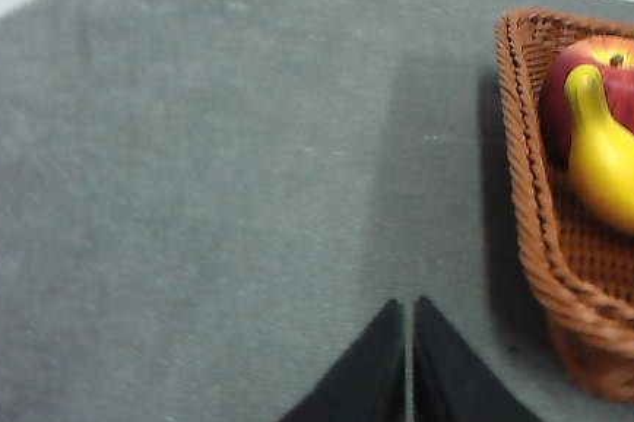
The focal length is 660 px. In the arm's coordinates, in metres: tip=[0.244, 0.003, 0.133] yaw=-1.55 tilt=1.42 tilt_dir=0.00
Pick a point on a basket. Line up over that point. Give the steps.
Basket: at (587, 304)
Going straight down, the gripper lands: below the picture
Gap right in the picture: about 0.067 m
Gap up in the picture: about 0.072 m
Picture right, in the arm's axes = (cos(yaw), sin(yaw)) = (cos(-1.55), sin(-1.55)) = (0.021, -1.000)
Picture up, in the arm's axes = (-sin(yaw), cos(yaw)) = (1.000, 0.021)
Move = gap right * picture right + gap up * picture up = 0.067 * (0.021, -1.000) + 0.072 * (1.000, 0.021) = (0.073, -0.065) m
New position = tip + move = (0.244, 0.003) + (0.073, -0.065) = (0.317, -0.062) m
Length of the move = sqrt(0.073^2 + (-0.065)^2) = 0.098 m
Lined up to begin with (within 0.02 m)? 0.098 >= 0.02, so no
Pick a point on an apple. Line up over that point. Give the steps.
Apple: at (618, 85)
Going straight down, the gripper lands: below the picture
Gap right in the picture: about 0.113 m
Gap up in the picture: about 0.224 m
Picture right, in the arm's axes = (cos(yaw), sin(yaw)) = (cos(-1.55), sin(-1.55)) = (0.021, -1.000)
Picture up, in the arm's axes = (-sin(yaw), cos(yaw)) = (1.000, 0.021)
Move = gap right * picture right + gap up * picture up = 0.113 * (0.021, -1.000) + 0.224 * (1.000, 0.021) = (0.226, -0.108) m
New position = tip + move = (0.244, 0.003) + (0.226, -0.108) = (0.470, -0.105) m
Length of the move = sqrt(0.226^2 + (-0.108)^2) = 0.250 m
Lined up to begin with (within 0.02 m)? 0.250 >= 0.02, so no
